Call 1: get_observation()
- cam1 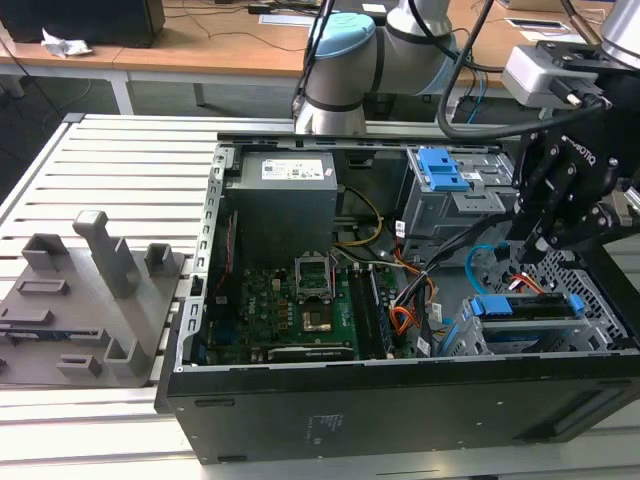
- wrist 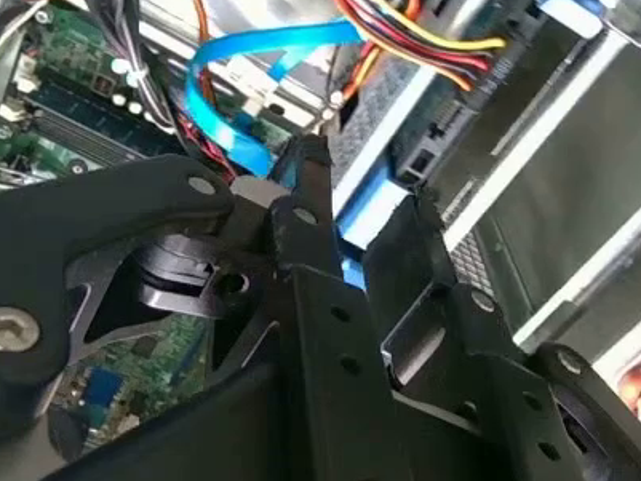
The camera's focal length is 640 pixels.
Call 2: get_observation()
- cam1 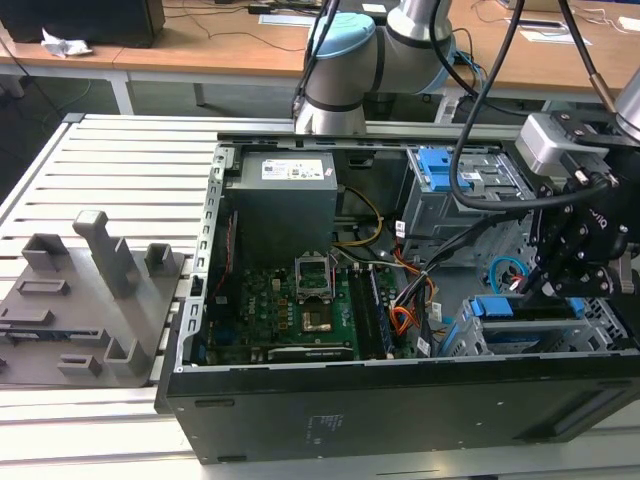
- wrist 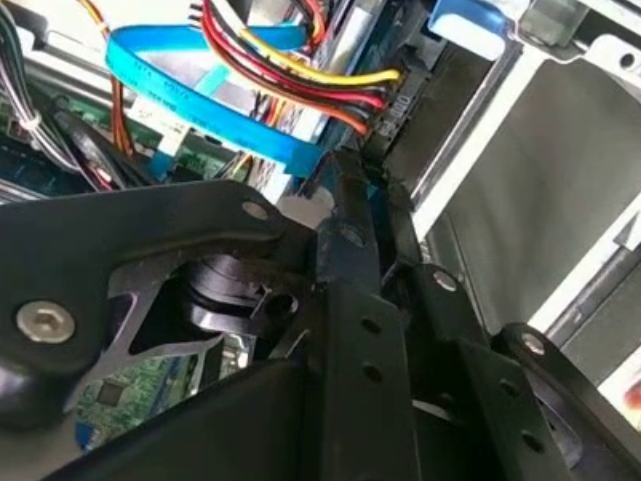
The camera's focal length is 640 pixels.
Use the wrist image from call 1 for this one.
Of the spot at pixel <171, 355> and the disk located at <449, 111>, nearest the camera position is the disk located at <449, 111>.
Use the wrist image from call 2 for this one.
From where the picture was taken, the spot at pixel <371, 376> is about 85 mm away.
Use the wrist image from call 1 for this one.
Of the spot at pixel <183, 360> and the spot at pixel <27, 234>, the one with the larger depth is the spot at pixel <183, 360>.
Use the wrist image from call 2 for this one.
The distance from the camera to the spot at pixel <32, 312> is 71 mm.
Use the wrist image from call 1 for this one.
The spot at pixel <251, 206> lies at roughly 117 mm from the camera.
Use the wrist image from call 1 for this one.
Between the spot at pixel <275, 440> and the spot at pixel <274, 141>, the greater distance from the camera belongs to the spot at pixel <274, 141>.
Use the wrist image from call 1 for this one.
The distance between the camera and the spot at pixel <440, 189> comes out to 209 mm.
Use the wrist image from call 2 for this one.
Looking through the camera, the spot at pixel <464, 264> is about 277 mm away.
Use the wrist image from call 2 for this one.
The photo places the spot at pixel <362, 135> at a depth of 160 mm.
